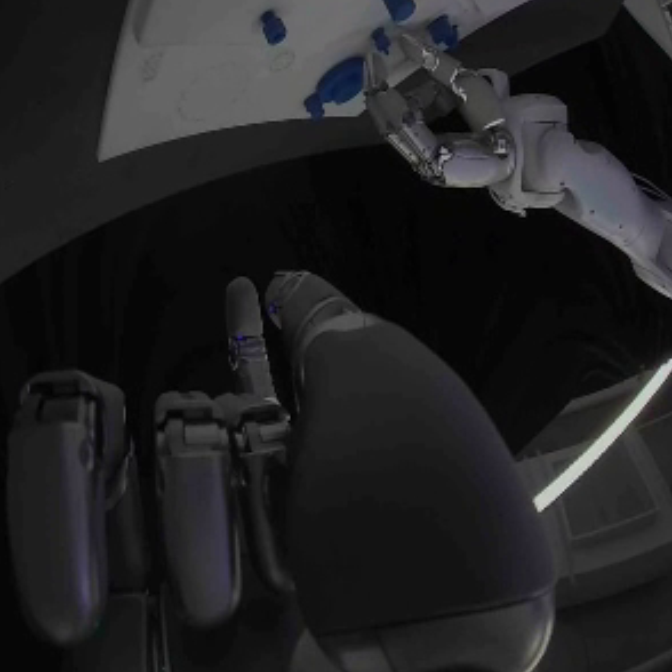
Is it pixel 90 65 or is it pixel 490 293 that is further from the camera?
pixel 490 293

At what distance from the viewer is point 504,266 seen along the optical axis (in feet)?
3.192

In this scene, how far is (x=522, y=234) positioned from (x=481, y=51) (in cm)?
72.1

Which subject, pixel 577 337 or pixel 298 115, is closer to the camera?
pixel 298 115

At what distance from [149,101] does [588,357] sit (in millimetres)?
1640

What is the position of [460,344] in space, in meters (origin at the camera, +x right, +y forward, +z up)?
(0.433, 1.031, -0.018)

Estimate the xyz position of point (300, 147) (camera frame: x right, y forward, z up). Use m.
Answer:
(-0.054, 0.463, 0.243)

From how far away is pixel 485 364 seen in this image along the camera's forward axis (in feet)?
3.509

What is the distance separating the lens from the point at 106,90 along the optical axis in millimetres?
138

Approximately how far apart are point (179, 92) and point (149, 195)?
159 millimetres

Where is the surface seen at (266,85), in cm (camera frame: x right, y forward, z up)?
(-6.0, 24.2, 18.2)

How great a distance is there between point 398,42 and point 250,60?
0.168 meters

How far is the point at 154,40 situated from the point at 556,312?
133.8 centimetres

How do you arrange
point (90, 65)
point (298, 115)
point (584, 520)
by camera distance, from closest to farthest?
point (90, 65) → point (298, 115) → point (584, 520)

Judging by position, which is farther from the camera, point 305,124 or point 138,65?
point 305,124

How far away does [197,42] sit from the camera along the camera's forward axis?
131 millimetres

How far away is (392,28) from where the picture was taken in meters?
0.237

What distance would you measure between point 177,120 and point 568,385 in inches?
61.77

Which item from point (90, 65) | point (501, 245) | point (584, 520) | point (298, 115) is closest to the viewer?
point (90, 65)

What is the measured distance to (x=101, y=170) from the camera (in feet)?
0.670

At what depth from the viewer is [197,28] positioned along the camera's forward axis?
0.402ft

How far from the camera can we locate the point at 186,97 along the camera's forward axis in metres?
0.191

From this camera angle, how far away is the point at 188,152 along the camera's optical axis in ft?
0.913
